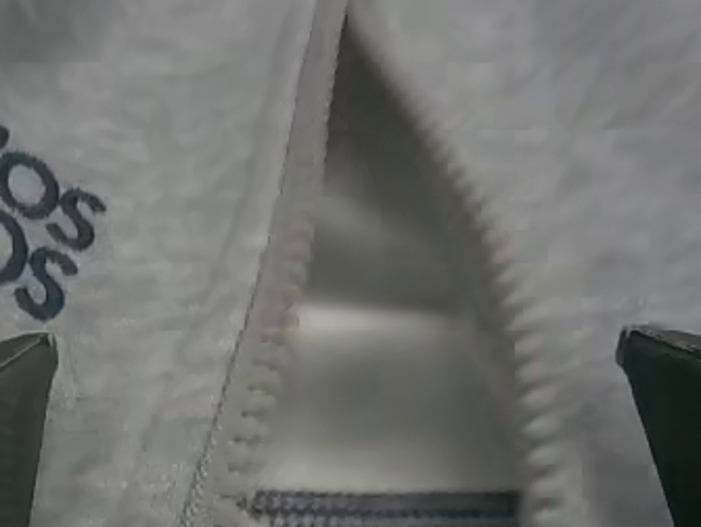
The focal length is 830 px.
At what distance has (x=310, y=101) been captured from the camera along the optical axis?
0.438 feet

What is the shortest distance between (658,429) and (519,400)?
0.076 ft

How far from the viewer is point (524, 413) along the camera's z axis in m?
0.11

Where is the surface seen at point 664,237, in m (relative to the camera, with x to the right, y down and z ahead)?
(0.047, -0.004, 0.132)

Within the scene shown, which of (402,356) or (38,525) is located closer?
(38,525)

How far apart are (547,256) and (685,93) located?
1.83 inches

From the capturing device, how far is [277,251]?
0.12 meters

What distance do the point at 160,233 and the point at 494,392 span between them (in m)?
0.05

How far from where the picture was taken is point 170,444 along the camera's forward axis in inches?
3.87

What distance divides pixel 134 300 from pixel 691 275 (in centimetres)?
8.1

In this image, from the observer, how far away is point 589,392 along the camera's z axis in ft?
0.37

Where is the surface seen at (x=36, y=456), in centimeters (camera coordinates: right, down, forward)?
(-3.3, 2.0, 8.3)

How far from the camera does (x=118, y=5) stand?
140mm

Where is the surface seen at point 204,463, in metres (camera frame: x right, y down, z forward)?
(-0.018, 0.024, 0.098)

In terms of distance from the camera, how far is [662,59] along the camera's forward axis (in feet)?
0.52

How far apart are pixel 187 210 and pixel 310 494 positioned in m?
0.04

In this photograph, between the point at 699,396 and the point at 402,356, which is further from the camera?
the point at 402,356

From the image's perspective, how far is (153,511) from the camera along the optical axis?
0.09m

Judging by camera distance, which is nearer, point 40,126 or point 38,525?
point 38,525

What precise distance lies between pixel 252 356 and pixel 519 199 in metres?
0.05

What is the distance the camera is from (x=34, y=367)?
0.274 ft
